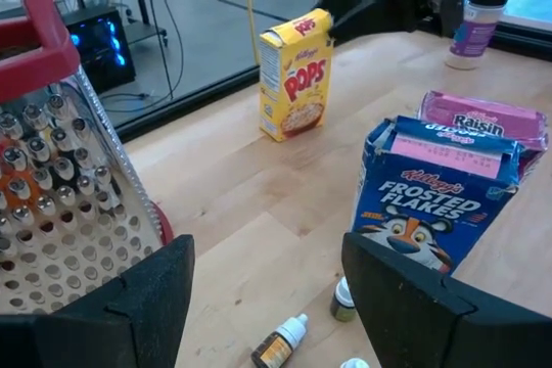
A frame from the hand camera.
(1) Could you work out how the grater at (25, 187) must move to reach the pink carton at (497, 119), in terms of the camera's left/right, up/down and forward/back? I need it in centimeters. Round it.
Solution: right 29cm, then up 4cm, then forward 3cm
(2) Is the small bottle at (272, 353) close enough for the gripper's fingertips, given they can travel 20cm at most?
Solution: yes
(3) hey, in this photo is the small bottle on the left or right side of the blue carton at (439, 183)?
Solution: left
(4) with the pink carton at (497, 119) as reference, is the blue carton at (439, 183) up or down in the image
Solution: down
